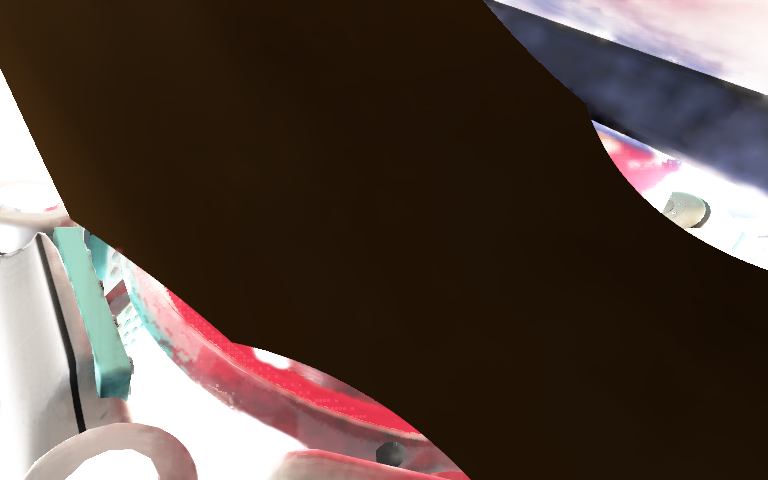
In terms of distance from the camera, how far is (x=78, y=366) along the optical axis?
0.174 ft

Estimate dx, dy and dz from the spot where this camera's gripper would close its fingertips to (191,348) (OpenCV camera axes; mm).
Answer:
(-15, 1, -78)

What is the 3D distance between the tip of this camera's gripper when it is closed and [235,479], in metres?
1.582

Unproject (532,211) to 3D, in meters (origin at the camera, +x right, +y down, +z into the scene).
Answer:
(0.007, -0.001, 0.021)

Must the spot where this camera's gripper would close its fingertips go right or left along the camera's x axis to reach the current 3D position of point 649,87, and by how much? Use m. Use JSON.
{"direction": "right", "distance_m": 0.044}

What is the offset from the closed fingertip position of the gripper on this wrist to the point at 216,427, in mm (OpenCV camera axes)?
(-442, 494, 1025)

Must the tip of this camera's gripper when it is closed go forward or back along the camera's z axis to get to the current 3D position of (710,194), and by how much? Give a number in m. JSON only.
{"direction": "forward", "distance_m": 0.619}

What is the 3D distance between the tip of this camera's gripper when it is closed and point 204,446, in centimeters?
127.0

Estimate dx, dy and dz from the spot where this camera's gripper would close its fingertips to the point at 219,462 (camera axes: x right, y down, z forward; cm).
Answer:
(-48.1, 65.2, 114.7)

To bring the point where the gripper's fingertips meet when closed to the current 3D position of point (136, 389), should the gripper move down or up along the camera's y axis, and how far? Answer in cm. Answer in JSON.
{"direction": "down", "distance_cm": 29.0}

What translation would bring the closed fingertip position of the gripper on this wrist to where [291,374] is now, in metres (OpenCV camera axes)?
(-0.002, 0.005, -0.079)

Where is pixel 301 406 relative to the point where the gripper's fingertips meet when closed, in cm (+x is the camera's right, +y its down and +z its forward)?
(0.0, 0.8, -8.2)

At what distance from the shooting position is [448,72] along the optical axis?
2.2 cm

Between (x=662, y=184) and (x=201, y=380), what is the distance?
0.222 feet

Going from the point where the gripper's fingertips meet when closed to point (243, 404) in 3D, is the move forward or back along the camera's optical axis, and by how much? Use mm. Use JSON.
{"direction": "back", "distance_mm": 79}

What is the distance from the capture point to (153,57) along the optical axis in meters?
0.040

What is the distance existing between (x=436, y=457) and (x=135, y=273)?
1.99 inches

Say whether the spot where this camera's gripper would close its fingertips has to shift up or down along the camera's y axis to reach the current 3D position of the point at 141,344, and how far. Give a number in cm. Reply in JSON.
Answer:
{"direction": "down", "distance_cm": 18.5}

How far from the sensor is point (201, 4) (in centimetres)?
3.9
